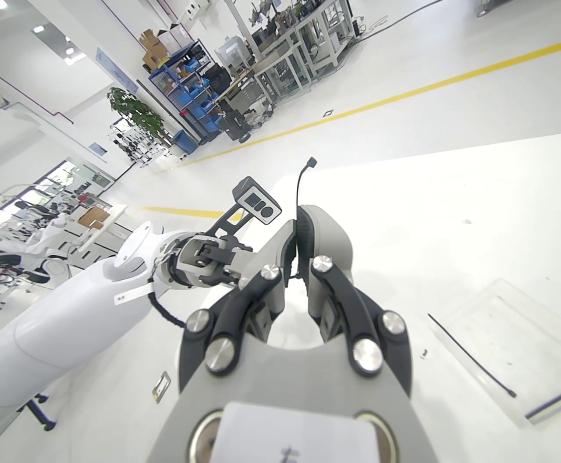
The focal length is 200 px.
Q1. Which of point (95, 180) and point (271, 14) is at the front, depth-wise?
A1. Point (271, 14)

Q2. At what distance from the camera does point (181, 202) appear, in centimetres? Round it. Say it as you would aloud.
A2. Three hundred twenty-four centimetres

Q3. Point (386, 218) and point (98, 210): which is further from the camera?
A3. Point (98, 210)

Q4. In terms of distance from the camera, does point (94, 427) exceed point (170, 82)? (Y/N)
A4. N

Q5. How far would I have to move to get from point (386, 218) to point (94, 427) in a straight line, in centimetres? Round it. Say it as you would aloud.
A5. Two hundred forty-five centimetres

